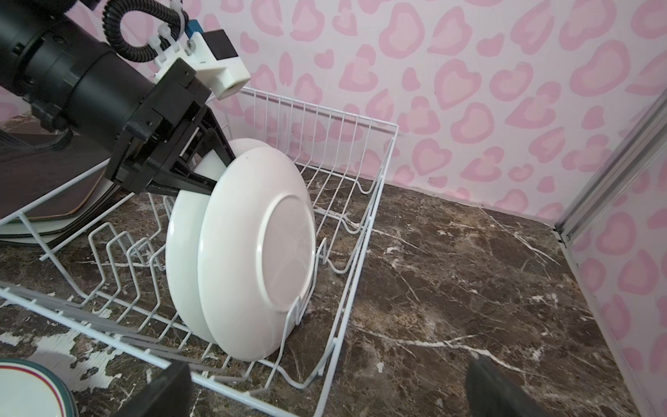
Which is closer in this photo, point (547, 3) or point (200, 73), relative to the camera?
point (200, 73)

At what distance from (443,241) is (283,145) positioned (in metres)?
0.375

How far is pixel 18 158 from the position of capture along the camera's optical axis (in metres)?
0.428

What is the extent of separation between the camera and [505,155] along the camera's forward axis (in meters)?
0.537

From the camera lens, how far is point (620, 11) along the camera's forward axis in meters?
0.397

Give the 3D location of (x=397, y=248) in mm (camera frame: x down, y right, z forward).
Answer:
(60, 102, 454)

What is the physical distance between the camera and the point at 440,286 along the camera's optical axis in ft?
1.353

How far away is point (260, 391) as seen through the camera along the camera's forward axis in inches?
11.01

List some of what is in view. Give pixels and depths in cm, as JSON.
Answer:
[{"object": "outer plate", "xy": [259, 249], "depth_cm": 24.6}]

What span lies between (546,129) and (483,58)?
0.544 feet

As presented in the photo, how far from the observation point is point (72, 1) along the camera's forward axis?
17.1 centimetres

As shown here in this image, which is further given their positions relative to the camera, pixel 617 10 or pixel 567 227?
pixel 567 227

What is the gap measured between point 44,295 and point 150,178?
26.2 centimetres

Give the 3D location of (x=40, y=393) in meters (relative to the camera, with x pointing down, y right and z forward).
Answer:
(0.150, -0.255, 0.238)

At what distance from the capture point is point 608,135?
1.585ft

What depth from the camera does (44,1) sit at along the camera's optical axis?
0.164 metres

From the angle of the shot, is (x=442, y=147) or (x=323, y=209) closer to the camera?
(x=323, y=209)

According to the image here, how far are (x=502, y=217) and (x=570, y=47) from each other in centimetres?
26.8
